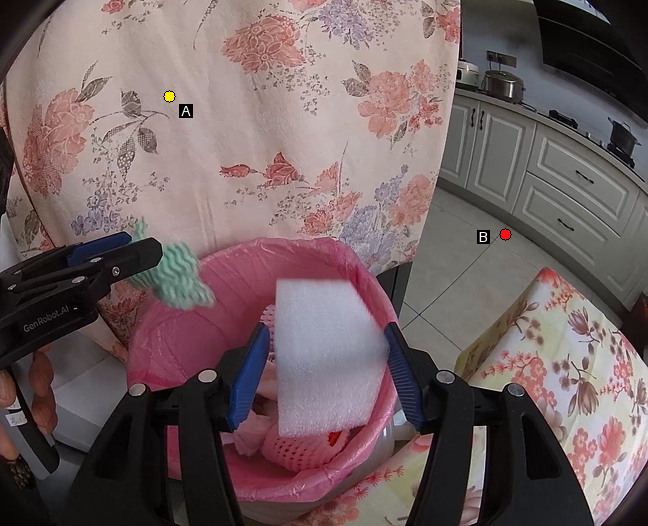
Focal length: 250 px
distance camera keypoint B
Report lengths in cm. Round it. 127 cm
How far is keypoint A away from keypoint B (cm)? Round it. 169 cm
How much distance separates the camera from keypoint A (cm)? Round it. 16 cm
